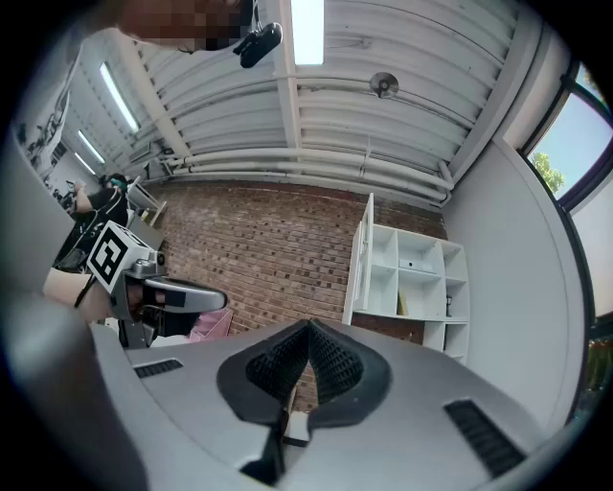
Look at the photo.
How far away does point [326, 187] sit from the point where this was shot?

1770 millimetres

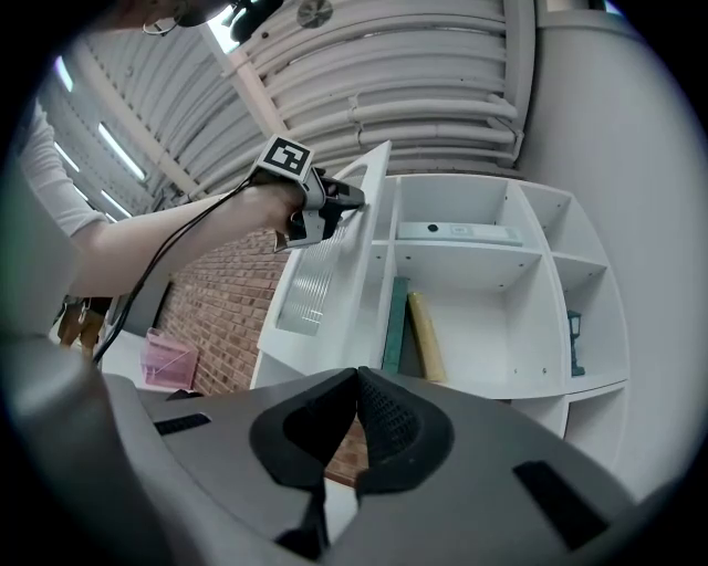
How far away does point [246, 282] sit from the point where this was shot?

1036 millimetres

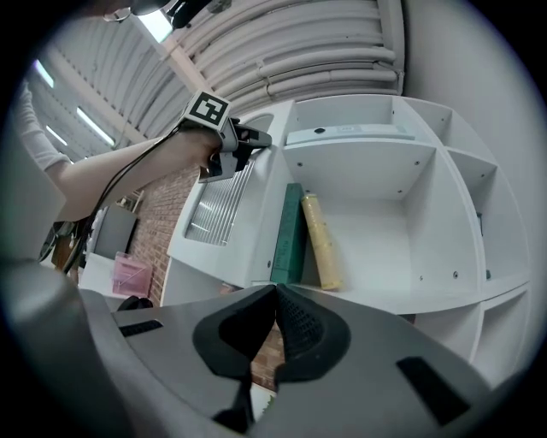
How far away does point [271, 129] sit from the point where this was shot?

352 millimetres

